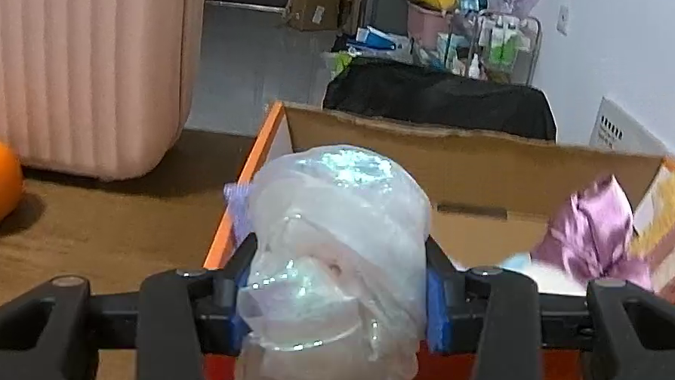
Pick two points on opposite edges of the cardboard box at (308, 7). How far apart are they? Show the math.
True size ≈ 40.5 cm
Endpoints: (286, 7), (340, 9)
Size in the image = sqrt((340 - 286)^2 + (9 - 7)^2) = 54 px
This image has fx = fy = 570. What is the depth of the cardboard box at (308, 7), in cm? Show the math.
Distance from the camera = focal length * true size / size in the image = 570 * 40.5 / 54 = 427.5 cm
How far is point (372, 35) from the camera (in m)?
2.895
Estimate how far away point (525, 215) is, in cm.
44.4
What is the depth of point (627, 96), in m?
1.332
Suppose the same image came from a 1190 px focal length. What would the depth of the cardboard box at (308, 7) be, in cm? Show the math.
Distance from the camera = focal length * true size / size in the image = 1190 * 40.5 / 54 = 892.5 cm
